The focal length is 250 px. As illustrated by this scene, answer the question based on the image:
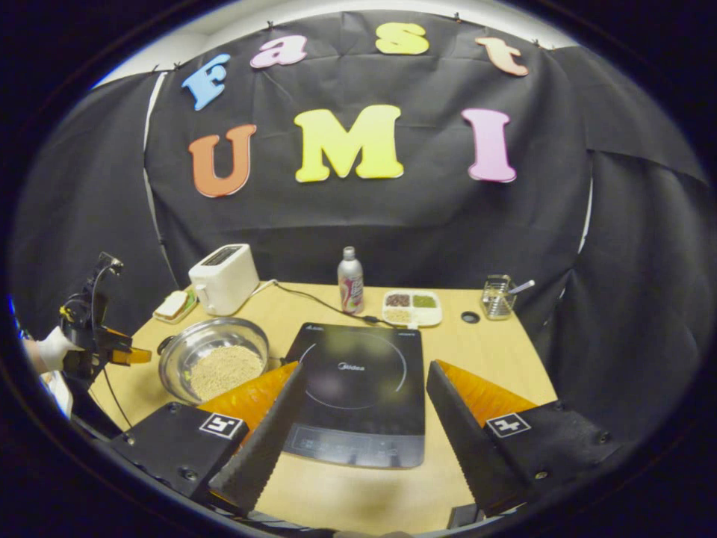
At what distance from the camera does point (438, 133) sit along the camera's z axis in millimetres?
621

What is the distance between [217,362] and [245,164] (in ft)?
2.401

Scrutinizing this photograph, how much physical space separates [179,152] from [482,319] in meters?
1.347

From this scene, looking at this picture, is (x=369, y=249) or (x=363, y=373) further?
(x=369, y=249)

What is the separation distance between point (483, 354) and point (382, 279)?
1.612 feet

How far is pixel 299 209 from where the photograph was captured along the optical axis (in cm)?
78.9

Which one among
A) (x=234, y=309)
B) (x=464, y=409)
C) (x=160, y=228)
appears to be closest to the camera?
(x=464, y=409)

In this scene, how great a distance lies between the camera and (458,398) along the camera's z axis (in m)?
0.092

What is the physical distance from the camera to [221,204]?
31.64 inches

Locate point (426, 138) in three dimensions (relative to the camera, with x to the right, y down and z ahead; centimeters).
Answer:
(21.3, -46.9, 63.6)

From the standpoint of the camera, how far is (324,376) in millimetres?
394

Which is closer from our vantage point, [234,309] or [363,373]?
[363,373]

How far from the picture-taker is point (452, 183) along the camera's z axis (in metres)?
0.682

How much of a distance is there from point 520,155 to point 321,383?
922 mm

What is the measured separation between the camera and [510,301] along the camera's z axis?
0.530 metres

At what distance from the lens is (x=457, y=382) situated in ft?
0.365

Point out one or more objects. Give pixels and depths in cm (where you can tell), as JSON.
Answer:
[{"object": "divided dish", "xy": [412, 305], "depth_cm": 65.0}, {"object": "small wire holder", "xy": [498, 297]}, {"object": "pot", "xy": [183, 351], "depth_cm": 40.7}, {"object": "cooktop", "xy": [361, 389], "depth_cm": 36.0}]

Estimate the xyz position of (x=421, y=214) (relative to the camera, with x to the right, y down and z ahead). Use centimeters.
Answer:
(20.4, -20.3, 74.6)
